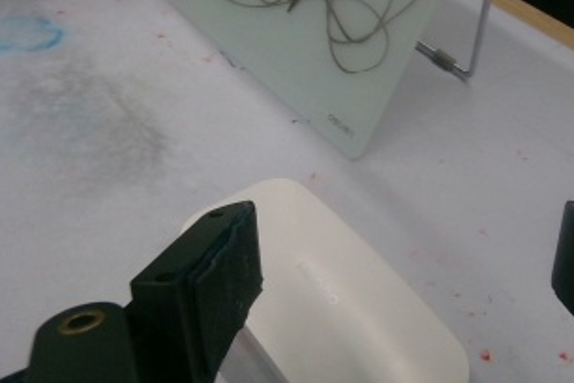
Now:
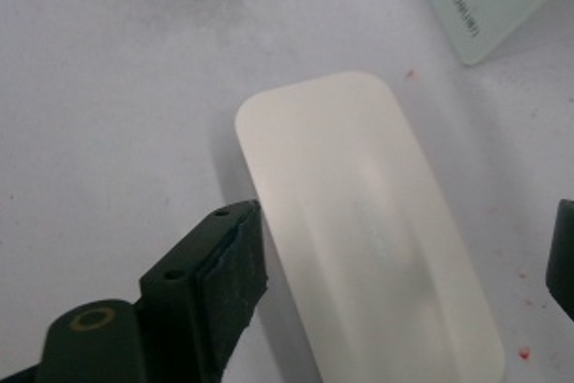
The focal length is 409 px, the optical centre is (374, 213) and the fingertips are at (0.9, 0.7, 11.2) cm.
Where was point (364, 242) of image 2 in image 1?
[314, 291]
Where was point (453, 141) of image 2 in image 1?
[363, 213]
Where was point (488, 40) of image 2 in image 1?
[363, 137]
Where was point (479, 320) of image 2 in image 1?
[432, 329]
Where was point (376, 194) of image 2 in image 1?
[315, 255]
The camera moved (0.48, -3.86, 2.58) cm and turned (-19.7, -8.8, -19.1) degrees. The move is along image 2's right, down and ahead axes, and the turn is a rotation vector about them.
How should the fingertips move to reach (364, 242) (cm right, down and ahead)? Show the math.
Match in image 1: (314, 291)
Lens distortion: small
Without the rotation = (314, 291) rotated by (19.7, 8.8, 19.1) degrees = (378, 138)
Disparity in y = 138 − 242 = -104 px
Pixels from centre = 138 − 213 = -75 px
Depth = (focal length × move down − pixels from centre × move ahead) ÷ disparity = (409 × (-3.86) − (-75) × 2.58) ÷ (-104) = (-1578.74 − (-193.5)) ÷ (-104) = -1385.24 ÷ (-104) = 13.3 cm
Right of the camera = (x − centre x) × depth ÷ focal length = (364 − 374) × 13.3 ÷ 409 = -0.3 cm
Down from the camera = (y − centre y) × depth ÷ focal length = (242 − 213) × 13.3 ÷ 409 = 0.9 cm
From the fingertips = (right, down, depth) − fingertips = (-0.3, 0.9, 13.3) − (0.9, 0.7, 11.2) = (-1.2, 0.2, 2.1) cm
Would the fingertips close on that exact spot? no
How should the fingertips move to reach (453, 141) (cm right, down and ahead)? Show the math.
Match in image 1: (363, 213)
Lens distortion: small
Without the rotation = (363, 213) rotated by (19.7, 8.8, 19.1) degrees = (452, 75)
Disparity in y = 75 − 141 = -66 px
Pixels from centre = 75 − 213 = -138 px
Depth = (focal length × move down − pixels from centre × move ahead) ÷ disparity = (409 × (-3.86) − (-138) × 2.58) ÷ (-66) = (-1578.74 − (-356.04)) ÷ (-66) = -1222.7 ÷ (-66) = 18.5 cm
Right of the camera = (x − centre x) × depth ÷ focal length = (453 − 374) × 18.5 ÷ 409 = 3.6 cm
Down from the camera = (y − centre y) × depth ÷ focal length = (141 − 213) × 18.5 ÷ 409 = -3.3 cm
From the fingertips = (right, down, depth) − fingertips = (3.6, -3.3, 18.5) − (0.9, 0.7, 11.2) = (2.7, -4.0, 7.3) cm
Would the fingertips close on that exact spot? no
